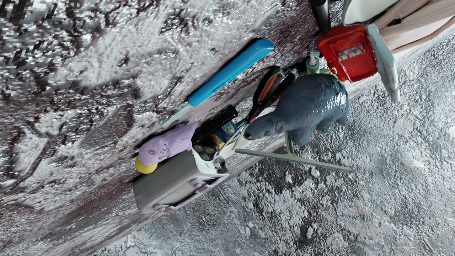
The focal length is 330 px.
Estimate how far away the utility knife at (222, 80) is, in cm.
46.0
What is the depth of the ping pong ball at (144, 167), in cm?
59.2
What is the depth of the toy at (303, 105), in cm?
66.3
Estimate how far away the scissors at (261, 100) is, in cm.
64.0
